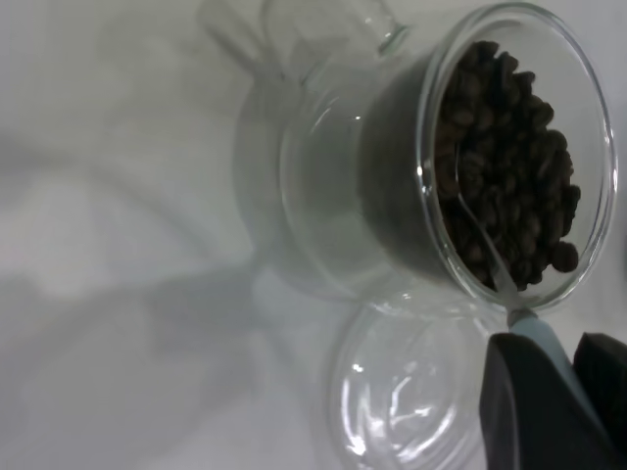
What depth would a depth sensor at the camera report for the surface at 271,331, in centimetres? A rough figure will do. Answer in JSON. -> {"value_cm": 22}
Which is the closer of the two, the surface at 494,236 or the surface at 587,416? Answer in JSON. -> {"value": "surface at 587,416"}
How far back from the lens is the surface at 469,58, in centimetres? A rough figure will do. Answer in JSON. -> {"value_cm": 17}
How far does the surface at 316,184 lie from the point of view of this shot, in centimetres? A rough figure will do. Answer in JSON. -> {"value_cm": 23}
